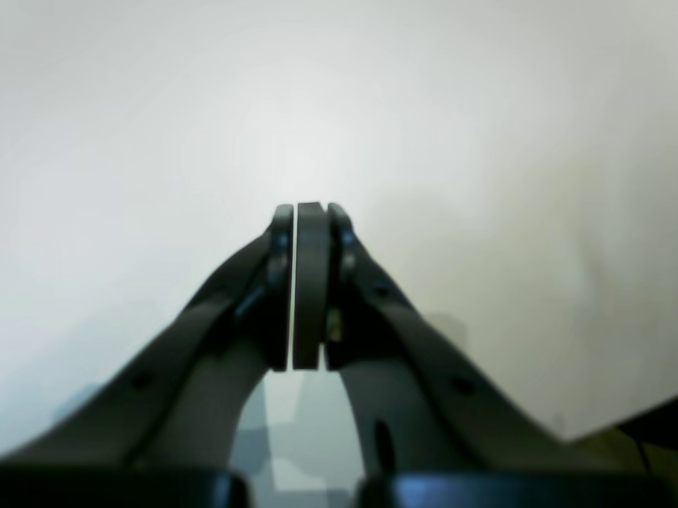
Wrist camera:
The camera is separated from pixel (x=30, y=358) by 15 cm.
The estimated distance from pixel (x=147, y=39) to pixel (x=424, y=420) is 20 cm.
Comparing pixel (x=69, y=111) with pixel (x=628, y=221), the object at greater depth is pixel (x=628, y=221).
